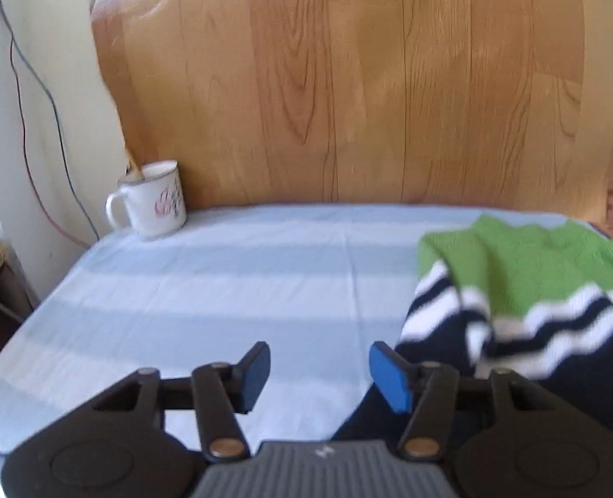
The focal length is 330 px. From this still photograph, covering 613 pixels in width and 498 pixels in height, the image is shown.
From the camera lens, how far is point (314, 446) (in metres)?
0.057

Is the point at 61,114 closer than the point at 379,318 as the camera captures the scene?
No

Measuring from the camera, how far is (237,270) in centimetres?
31.8

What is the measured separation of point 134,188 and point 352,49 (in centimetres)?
31.2

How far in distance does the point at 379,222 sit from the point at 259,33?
0.272m

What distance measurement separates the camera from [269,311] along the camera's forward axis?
0.859 ft

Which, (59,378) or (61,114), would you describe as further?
(61,114)

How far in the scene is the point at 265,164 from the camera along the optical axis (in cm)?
41.7

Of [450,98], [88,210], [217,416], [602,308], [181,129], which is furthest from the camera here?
[88,210]

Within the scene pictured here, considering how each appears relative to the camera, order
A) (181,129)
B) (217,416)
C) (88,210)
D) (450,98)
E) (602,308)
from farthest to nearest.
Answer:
1. (88,210)
2. (181,129)
3. (450,98)
4. (602,308)
5. (217,416)

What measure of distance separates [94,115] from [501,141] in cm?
57.8

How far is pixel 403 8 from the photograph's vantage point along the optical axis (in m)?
0.298

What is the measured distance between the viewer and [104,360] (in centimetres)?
22.2

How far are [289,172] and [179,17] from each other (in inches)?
10.11

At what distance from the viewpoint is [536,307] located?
0.222 metres

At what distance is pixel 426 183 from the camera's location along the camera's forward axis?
0.411 meters

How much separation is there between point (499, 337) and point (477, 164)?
26.9 centimetres

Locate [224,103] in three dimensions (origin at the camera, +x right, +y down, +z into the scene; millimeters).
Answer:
(-103, -182, 375)

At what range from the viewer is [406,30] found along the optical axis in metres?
0.312

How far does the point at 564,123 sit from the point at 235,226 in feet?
1.543

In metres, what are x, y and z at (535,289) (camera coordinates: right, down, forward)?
(0.199, 0.031, 0.235)

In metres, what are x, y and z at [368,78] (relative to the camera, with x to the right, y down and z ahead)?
(0.070, -0.202, 0.347)

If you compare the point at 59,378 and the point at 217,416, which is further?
the point at 59,378
